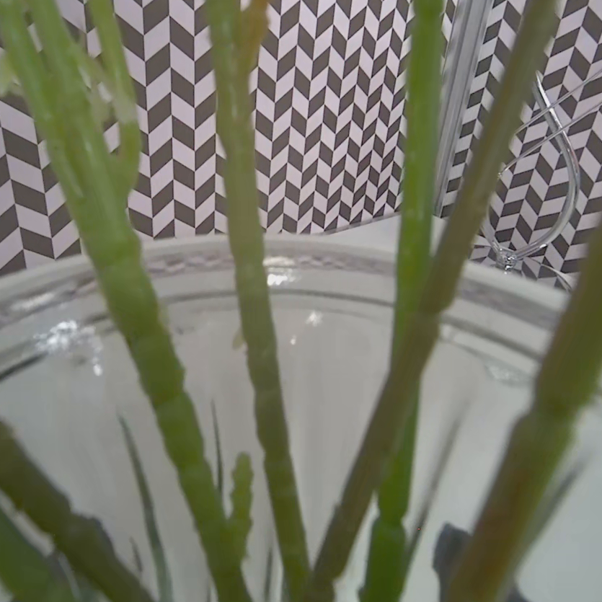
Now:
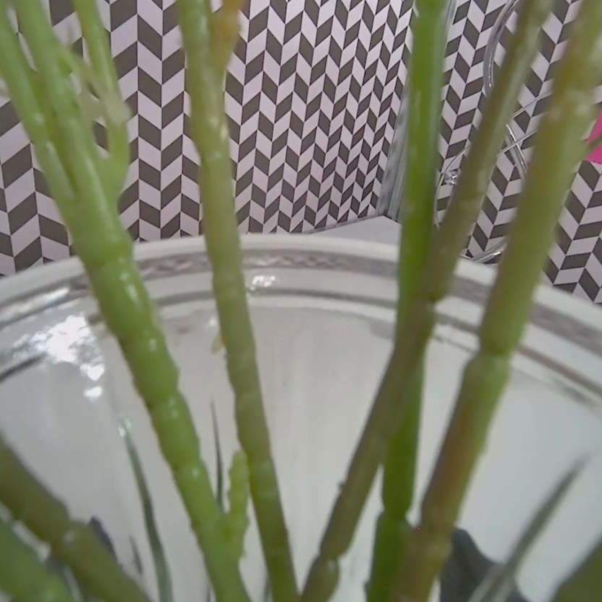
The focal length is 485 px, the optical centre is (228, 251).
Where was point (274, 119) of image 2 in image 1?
[307, 115]
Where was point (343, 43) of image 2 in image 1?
[377, 34]
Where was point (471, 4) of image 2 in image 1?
out of view
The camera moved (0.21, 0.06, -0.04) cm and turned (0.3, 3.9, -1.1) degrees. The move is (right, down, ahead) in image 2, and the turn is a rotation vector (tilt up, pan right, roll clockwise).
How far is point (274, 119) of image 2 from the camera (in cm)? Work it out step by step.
Same point in image 1: (307, 115)
Lens distortion: small, but non-square pixels can throw off triangulation
Depth by eye ≈ 59.2 cm
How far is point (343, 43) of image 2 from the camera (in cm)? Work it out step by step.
Same point in image 1: (377, 34)
Lens distortion: small, but non-square pixels can throw off triangulation
Depth by eye ≈ 61.9 cm
